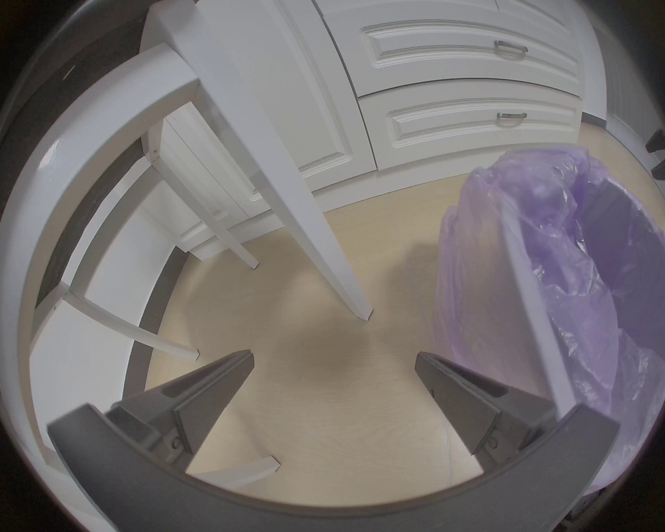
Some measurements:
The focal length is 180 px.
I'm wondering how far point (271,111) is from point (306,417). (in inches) Roughly 23.1 in.
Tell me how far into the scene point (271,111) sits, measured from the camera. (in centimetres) The depth is 29.1 cm.
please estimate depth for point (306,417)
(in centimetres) I'd say 24.5 cm.
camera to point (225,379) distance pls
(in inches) 2.6 in or so.
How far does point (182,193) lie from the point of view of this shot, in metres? It's roughly 0.296 m from the lens.
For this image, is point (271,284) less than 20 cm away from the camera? No.
